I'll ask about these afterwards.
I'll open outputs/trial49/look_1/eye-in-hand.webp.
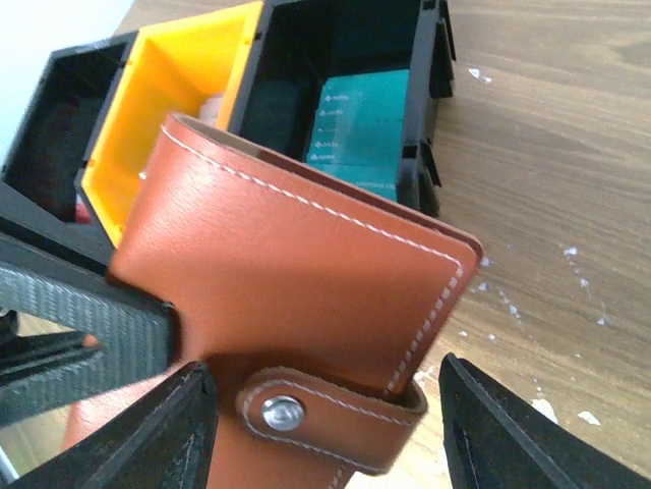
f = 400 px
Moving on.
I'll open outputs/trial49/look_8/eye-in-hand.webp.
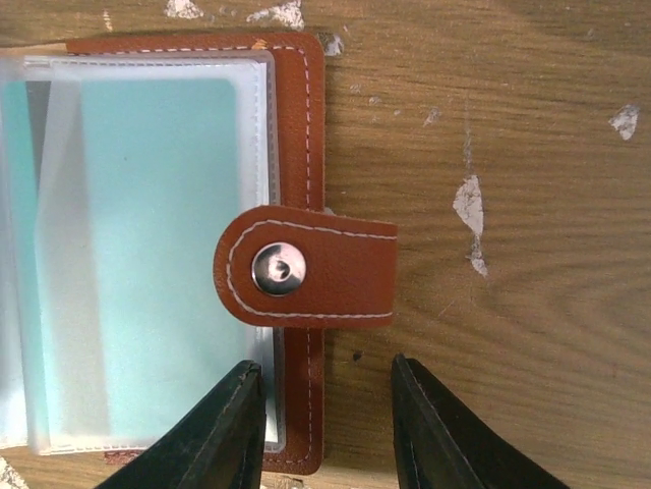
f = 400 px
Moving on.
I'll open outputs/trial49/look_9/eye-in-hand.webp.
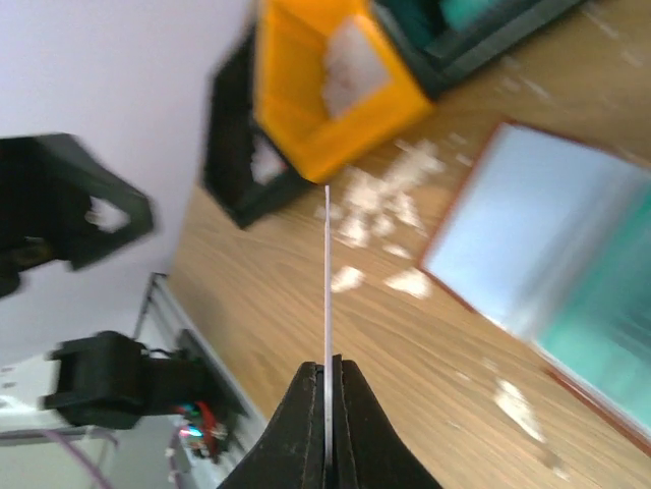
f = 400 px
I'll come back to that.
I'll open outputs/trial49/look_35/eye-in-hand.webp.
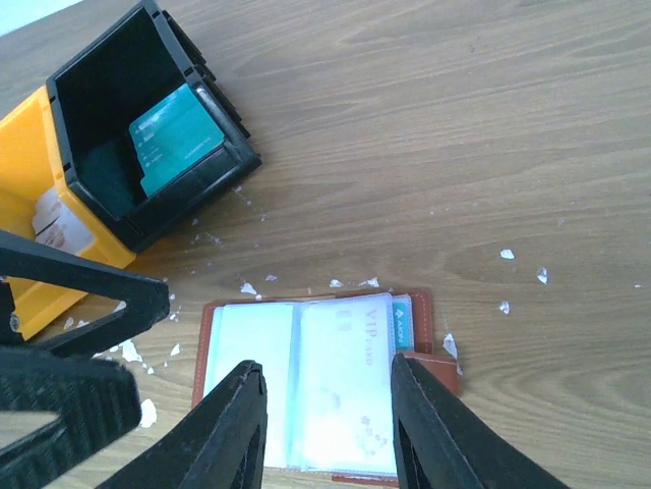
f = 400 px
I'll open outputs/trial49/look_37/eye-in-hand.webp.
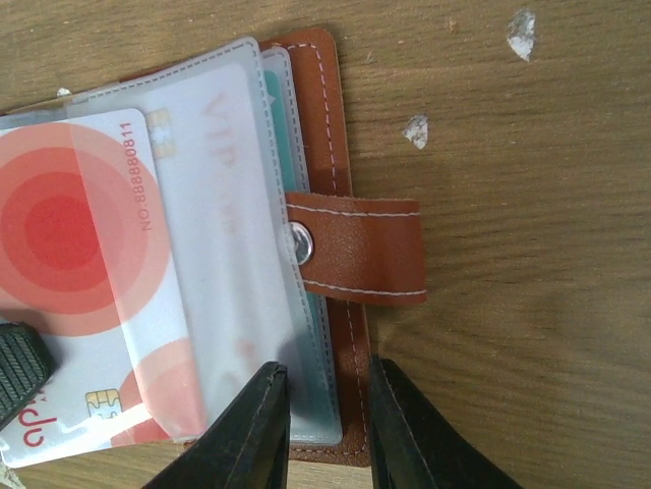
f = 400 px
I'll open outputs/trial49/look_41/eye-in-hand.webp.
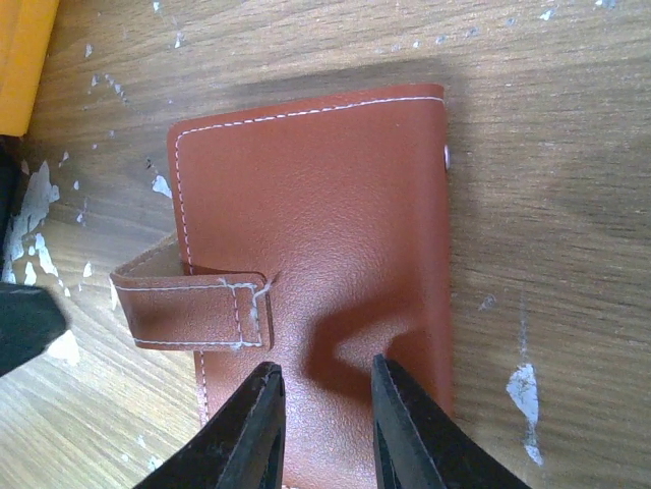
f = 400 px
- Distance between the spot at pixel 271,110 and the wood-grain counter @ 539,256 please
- 71 mm
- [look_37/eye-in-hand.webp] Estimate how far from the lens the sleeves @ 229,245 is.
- 92 mm
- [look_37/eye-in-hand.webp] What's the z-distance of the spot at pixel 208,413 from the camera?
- 104 mm
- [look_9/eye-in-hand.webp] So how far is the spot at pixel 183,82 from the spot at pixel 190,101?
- 32 mm
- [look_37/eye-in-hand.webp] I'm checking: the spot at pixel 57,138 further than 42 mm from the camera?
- Yes
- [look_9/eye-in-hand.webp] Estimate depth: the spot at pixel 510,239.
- 208 mm
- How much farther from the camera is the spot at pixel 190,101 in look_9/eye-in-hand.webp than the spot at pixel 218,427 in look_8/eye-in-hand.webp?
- 608 mm
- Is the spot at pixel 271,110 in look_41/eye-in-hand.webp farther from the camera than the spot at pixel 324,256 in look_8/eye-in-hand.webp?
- Yes
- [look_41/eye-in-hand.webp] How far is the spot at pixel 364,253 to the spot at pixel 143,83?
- 129 mm
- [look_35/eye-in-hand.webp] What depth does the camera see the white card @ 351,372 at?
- 225 mm
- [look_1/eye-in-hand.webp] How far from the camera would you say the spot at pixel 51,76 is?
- 371 mm
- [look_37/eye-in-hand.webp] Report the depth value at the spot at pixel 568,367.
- 84 mm
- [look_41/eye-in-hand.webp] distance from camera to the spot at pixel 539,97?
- 86 mm
